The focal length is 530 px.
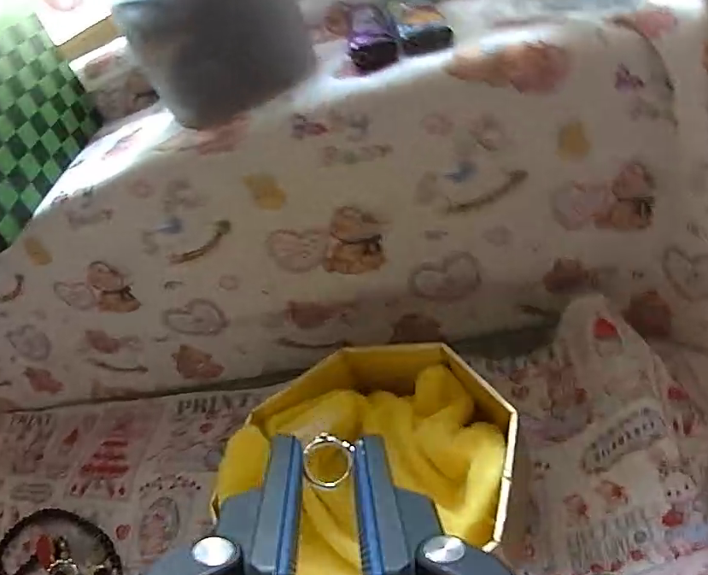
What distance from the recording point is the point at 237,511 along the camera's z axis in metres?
0.089

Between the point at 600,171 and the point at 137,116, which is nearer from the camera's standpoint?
the point at 600,171

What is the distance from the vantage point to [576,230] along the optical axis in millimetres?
227

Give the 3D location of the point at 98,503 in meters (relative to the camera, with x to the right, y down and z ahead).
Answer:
(-0.147, 0.124, 0.258)

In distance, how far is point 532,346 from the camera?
258 mm

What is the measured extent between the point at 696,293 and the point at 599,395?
0.258 feet

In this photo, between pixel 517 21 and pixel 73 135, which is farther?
pixel 73 135

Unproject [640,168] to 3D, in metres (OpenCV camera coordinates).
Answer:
(0.128, -0.054, 0.203)

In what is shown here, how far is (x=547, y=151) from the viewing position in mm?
201

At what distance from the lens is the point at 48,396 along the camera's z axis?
1.102 ft

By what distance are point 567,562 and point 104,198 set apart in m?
0.254

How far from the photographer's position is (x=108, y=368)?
0.310 m

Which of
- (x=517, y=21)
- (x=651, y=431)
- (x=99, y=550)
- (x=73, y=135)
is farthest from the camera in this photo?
(x=73, y=135)

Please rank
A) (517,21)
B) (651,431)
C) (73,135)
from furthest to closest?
(73,135) → (517,21) → (651,431)

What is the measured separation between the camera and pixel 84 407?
32.9 cm

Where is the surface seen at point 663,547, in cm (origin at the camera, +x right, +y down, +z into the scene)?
(11.4, 9.1, 14.8)

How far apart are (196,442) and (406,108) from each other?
205 mm

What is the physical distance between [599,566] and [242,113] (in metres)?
0.235

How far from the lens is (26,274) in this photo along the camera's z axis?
0.252m

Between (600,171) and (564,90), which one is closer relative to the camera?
(564,90)

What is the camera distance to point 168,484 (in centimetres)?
25.3

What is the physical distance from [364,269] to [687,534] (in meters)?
0.182

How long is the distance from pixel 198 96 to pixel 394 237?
0.358 feet
